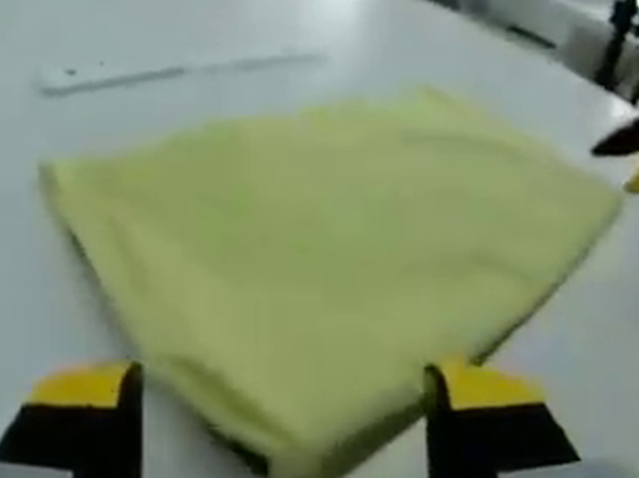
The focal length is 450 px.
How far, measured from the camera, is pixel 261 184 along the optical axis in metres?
0.256

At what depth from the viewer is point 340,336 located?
0.623ft

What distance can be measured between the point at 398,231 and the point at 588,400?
0.455 feet

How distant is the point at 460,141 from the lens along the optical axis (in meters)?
0.338

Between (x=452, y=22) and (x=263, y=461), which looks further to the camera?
(x=452, y=22)

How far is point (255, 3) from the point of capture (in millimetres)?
576

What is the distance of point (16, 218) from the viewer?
0.201 meters

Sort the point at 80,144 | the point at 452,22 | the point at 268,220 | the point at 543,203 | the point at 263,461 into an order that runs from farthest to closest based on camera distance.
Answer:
the point at 452,22 > the point at 543,203 > the point at 80,144 > the point at 268,220 > the point at 263,461

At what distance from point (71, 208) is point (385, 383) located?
0.176 meters

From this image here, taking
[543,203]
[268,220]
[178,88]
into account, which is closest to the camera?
[268,220]

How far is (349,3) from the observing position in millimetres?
670

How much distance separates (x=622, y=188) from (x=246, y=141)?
13.20 inches

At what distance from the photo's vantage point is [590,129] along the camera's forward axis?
446 millimetres

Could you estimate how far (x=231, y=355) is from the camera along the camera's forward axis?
0.558 feet

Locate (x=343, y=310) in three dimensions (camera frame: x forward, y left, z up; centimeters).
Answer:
(20.0, -1.1, -3.2)

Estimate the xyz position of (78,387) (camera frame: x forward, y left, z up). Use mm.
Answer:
(92, 55, -37)

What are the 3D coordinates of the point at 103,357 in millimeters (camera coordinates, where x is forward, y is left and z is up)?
(161, 83, -49)

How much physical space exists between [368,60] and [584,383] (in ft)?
1.274

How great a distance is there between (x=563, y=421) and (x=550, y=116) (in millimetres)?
375

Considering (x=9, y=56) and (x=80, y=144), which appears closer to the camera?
(x=80, y=144)

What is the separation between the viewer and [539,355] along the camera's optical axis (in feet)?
0.656

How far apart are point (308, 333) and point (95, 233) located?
114mm

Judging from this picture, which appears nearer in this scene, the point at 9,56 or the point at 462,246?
the point at 462,246
